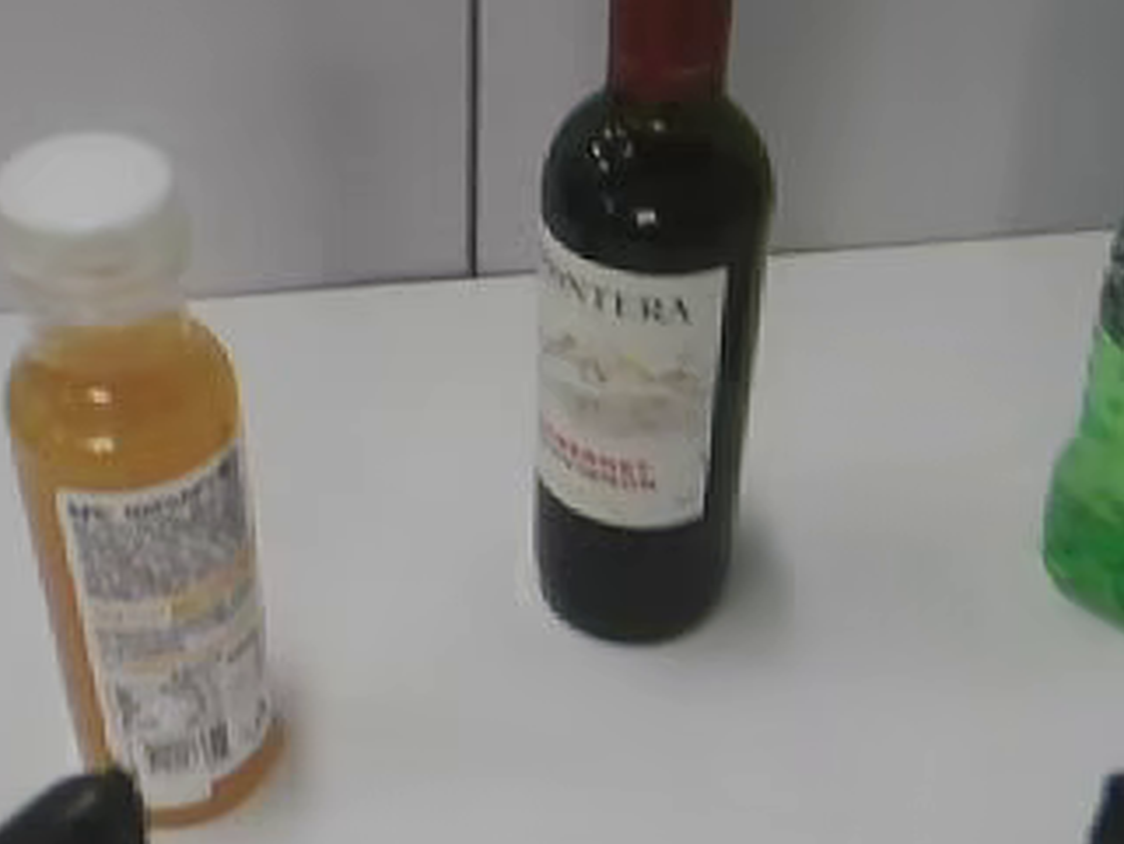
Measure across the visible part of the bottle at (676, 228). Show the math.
Real size ≈ 5.4 cm
Endpoints: (544, 219), (764, 234)
Size in the image = √((764 - 544)² + (234 - 219)²) = 221 px
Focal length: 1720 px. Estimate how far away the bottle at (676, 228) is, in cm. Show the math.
Distance from the camera = focal length × real size / size in the image = 1720 × 5.4 / 221 = 42.0 cm
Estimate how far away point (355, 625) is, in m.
0.50
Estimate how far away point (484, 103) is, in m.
0.59
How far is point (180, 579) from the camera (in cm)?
38.9
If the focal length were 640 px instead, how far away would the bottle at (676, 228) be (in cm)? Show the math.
Distance from the camera = focal length × real size / size in the image = 640 × 5.4 / 221 = 15.6 cm
